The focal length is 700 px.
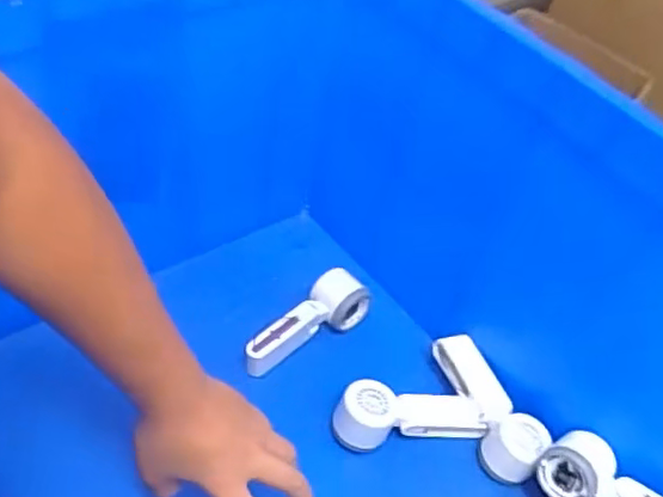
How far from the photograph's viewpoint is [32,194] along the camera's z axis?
361mm

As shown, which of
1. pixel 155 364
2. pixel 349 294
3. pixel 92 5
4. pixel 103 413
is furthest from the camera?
pixel 349 294

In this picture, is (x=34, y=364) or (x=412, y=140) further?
(x=412, y=140)

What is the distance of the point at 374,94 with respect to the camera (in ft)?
2.565

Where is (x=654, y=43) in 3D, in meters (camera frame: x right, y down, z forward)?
(0.772, -0.486, 1.764)

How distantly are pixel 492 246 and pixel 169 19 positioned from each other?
0.408 m

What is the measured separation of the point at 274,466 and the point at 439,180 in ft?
1.297

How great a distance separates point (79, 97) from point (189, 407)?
33.1 centimetres

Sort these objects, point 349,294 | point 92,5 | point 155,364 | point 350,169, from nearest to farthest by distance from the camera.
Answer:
point 155,364 < point 92,5 < point 349,294 < point 350,169

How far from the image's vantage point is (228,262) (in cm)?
87.2

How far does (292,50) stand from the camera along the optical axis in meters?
0.744

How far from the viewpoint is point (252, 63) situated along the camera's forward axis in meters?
0.748

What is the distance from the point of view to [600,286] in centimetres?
68.0

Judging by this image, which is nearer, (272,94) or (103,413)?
(103,413)

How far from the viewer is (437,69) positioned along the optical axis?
2.311 ft

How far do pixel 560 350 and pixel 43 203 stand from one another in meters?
0.567

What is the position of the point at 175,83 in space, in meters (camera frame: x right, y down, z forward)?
(-0.160, -0.167, 0.729)

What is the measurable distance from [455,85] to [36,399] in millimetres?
520

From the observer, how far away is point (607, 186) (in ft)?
2.026

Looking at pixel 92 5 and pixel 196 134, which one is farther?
pixel 196 134

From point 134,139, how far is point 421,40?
31.3 centimetres

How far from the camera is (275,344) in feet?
2.430

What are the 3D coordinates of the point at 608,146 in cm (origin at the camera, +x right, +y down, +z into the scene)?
(22.6, -8.2, 59.0)
